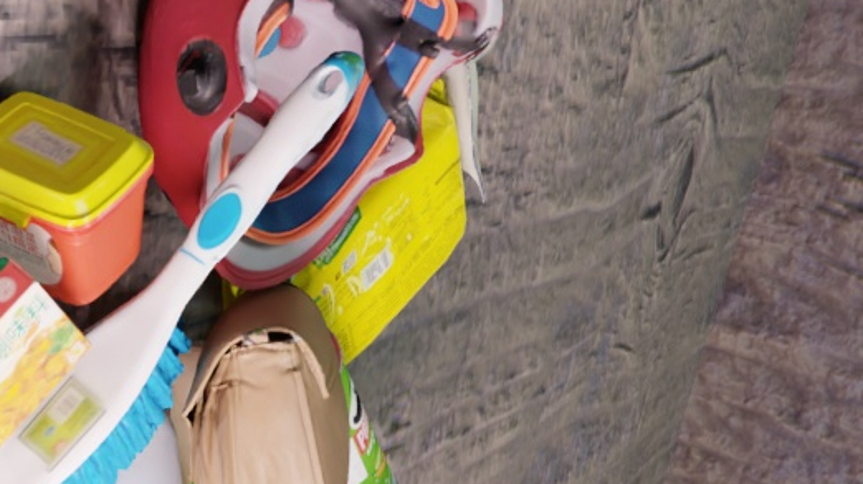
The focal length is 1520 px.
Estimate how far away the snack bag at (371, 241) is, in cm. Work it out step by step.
Endpoints: (441, 83), (344, 362)
Actual span ≈ 21.6 cm
Apparent span = sqrt((441 - 344)^2 + (362 - 83)^2) = 295 px
Distance = focal length * actual span / apparent span = 1520 * 21.6 / 295 = 111.3 cm
